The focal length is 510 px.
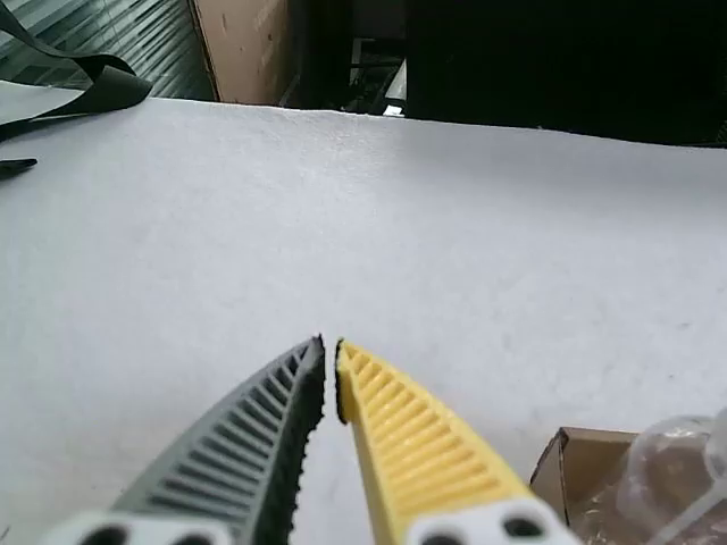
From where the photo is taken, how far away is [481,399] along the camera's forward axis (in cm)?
23.9

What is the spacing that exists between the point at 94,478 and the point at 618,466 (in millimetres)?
201

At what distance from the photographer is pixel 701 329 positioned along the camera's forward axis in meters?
0.264

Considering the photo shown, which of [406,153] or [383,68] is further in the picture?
[383,68]

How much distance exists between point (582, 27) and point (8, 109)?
0.455m

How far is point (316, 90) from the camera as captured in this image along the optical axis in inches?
44.73

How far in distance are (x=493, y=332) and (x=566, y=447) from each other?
0.293 feet

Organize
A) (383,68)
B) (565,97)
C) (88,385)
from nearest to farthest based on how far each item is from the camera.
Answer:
(88,385)
(565,97)
(383,68)

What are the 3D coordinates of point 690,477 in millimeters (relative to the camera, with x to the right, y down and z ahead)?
(88, 56, 139)

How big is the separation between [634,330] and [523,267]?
6.5 cm

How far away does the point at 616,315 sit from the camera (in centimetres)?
27.1

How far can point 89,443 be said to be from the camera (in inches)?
8.78

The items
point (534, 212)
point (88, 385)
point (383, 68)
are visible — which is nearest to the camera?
point (88, 385)

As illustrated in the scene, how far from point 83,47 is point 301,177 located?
0.473m

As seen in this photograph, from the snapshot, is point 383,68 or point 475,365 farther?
point 383,68

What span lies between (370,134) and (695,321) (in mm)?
236

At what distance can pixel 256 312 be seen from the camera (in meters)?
0.271

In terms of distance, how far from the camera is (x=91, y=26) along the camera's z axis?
642mm

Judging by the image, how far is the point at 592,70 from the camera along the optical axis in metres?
0.456

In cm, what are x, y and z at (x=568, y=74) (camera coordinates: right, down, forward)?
(18.3, -17.8, 46.2)

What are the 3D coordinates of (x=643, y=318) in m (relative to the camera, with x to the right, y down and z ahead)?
(0.146, 0.024, 0.269)

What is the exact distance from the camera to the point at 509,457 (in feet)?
0.726

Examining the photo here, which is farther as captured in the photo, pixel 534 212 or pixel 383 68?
pixel 383 68
